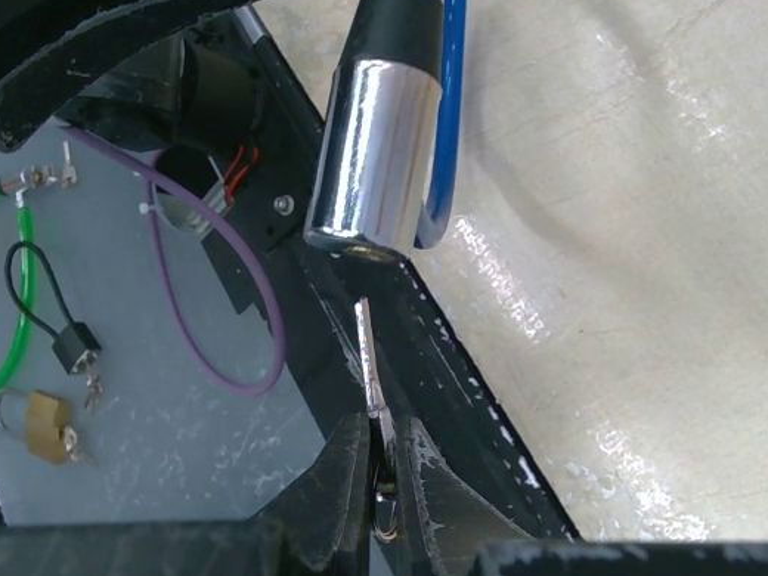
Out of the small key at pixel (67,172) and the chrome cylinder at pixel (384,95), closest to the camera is the chrome cylinder.
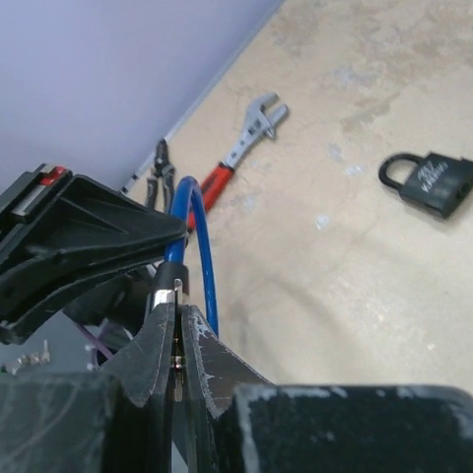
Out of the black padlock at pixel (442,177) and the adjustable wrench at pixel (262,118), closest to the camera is the black padlock.
